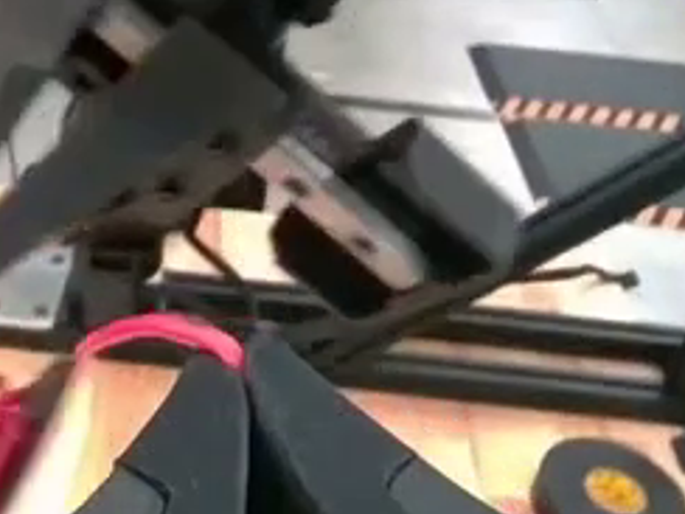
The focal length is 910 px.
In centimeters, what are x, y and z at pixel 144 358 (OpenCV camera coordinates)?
(-12.3, 6.2, 55.3)

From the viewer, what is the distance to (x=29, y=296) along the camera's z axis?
54.9 cm

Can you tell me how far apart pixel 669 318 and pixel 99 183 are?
0.588 meters

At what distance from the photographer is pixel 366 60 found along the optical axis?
9.256 feet

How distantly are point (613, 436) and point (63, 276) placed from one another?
34.8 cm

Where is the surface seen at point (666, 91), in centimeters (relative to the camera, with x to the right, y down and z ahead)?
(94.4, -50.1, 294.3)

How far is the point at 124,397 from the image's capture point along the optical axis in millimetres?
530

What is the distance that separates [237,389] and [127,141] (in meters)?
0.082

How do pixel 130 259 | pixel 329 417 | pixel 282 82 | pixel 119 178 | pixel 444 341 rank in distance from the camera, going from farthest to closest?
1. pixel 444 341
2. pixel 130 259
3. pixel 282 82
4. pixel 119 178
5. pixel 329 417

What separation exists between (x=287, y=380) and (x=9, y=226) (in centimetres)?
7.6

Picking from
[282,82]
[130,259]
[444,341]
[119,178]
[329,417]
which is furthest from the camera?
[444,341]

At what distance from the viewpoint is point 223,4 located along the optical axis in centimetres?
17.1

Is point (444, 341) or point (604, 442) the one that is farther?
point (444, 341)

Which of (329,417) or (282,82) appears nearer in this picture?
(329,417)

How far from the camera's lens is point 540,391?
0.585 meters

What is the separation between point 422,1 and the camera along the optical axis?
3.308 metres

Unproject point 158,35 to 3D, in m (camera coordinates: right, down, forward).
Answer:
(-0.036, -0.043, 0.173)

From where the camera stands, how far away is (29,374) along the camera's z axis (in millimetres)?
523

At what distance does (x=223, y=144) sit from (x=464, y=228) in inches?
2.04

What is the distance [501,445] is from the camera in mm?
561

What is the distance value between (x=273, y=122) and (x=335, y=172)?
3.4 centimetres

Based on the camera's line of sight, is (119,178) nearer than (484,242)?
Yes

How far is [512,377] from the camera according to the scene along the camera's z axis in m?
0.585
